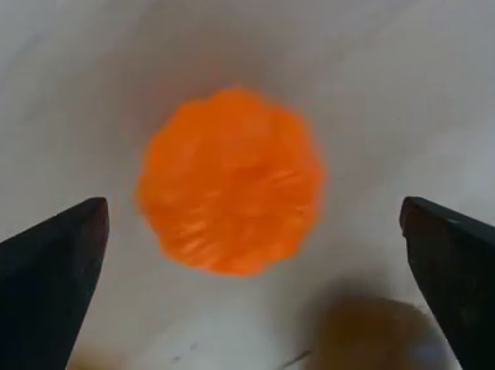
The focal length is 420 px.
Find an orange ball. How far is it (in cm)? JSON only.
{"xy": [230, 181], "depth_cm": 12.5}
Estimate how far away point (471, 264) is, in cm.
7.4
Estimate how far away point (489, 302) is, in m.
0.070
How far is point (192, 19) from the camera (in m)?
0.135
